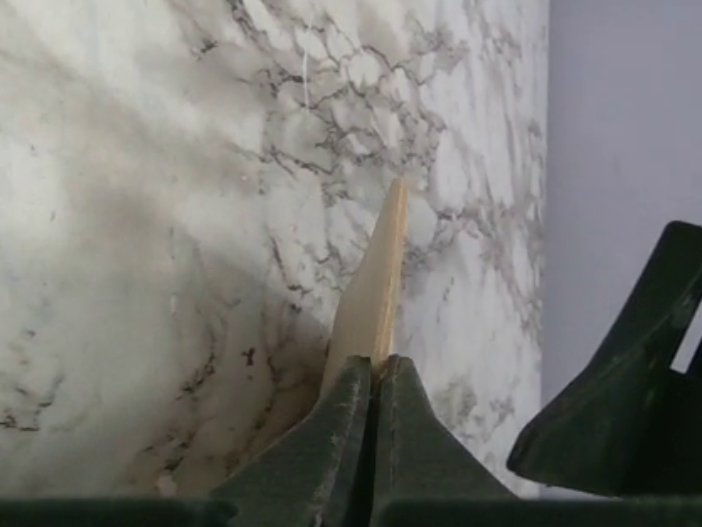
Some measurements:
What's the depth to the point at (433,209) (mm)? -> It's about 382 mm away.
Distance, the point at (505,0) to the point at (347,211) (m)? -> About 0.383 m apart.
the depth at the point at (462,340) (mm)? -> Looks like 436 mm.
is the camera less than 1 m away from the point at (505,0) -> Yes
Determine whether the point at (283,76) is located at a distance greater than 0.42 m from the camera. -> No
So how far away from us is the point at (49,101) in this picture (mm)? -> It's roughly 142 mm from the lens.
